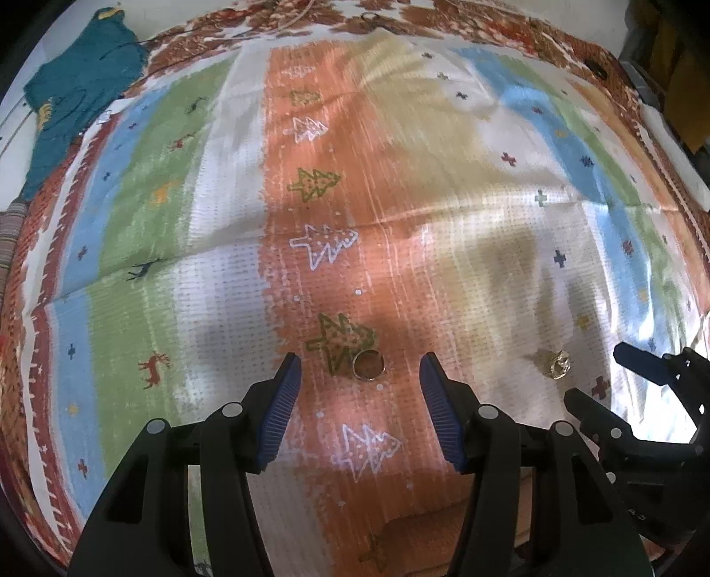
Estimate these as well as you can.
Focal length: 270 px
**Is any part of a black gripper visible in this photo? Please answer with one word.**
Yes

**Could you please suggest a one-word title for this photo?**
Stripes

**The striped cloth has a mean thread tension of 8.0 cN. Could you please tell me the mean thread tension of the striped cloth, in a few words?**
8.0 cN

**Which one is farther, camera-wise: the surface at (187, 429) or the surface at (355, 353)?**
The surface at (355, 353).

**How far back from the lens is the striped cloth at pixel (222, 222)?**
185 mm.

**What's the depth of the surface at (339, 337) in this frame?**
163 mm.

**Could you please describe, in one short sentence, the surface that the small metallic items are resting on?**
They are resting on a colorful striped cloth with small printed motifs.

